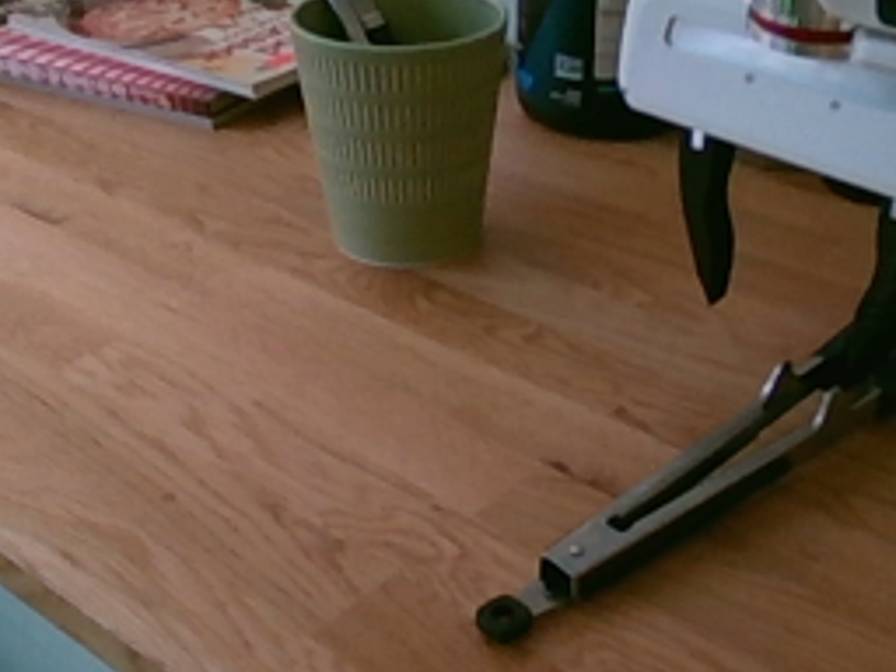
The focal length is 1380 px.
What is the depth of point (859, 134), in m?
0.59
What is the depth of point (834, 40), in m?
0.58
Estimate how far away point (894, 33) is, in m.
0.55
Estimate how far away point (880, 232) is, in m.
0.62
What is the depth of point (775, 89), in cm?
61.5
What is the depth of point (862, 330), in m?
0.65
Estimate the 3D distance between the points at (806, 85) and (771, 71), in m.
0.02
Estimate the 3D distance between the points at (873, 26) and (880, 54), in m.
0.01
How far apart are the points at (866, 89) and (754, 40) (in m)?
0.06
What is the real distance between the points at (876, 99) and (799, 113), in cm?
3.9
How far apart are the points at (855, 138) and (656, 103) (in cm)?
10.9
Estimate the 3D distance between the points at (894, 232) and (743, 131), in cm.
8.3
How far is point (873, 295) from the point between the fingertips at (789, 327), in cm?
6.5
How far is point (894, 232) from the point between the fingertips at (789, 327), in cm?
9.4
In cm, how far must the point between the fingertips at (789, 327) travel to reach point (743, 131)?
10.9
